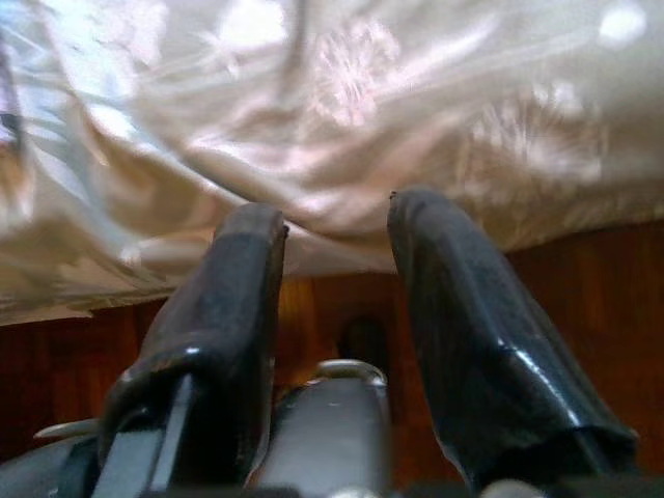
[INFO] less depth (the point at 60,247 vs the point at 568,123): The point at 568,123.
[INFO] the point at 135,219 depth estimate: 0.285 meters.
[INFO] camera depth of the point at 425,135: 0.256 meters.
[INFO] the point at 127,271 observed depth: 0.306 meters.
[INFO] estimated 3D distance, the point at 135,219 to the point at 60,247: 0.060 meters.
